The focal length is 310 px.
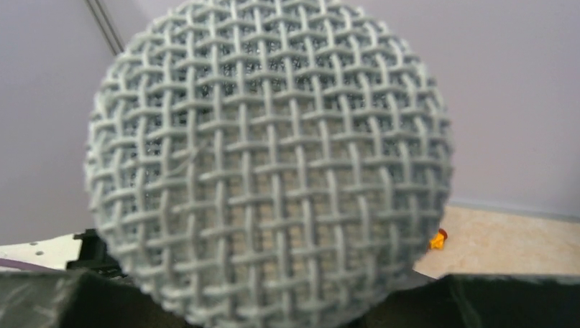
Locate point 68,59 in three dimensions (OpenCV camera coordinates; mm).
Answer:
(-568, -267, 788)

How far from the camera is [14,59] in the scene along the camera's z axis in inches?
27.13

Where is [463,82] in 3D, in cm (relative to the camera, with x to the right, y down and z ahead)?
(34.0, -16.0, 60.6)

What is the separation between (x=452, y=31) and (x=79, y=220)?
1008 mm

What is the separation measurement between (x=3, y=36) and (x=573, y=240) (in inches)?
50.12

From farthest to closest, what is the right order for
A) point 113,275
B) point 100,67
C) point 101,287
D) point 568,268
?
point 100,67, point 568,268, point 113,275, point 101,287

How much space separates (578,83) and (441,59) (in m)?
0.224

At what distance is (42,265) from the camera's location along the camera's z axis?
0.312 m

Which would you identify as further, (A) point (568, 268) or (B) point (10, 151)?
(B) point (10, 151)

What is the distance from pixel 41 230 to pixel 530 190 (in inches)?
45.80

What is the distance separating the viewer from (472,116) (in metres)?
0.637

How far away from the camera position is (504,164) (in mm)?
670

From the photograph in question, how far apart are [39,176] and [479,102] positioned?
101.4cm

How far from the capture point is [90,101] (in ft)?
2.786

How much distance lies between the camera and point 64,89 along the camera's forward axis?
785 millimetres

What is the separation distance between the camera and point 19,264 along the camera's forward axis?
30.3cm

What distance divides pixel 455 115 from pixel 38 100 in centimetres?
95.8

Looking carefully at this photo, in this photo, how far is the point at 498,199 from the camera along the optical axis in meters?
0.726

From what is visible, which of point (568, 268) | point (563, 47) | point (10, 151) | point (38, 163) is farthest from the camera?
point (38, 163)

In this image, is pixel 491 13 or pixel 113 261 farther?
pixel 491 13

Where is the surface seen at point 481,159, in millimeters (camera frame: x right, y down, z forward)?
(424, -9, 685)

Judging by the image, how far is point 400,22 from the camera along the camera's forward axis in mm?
586
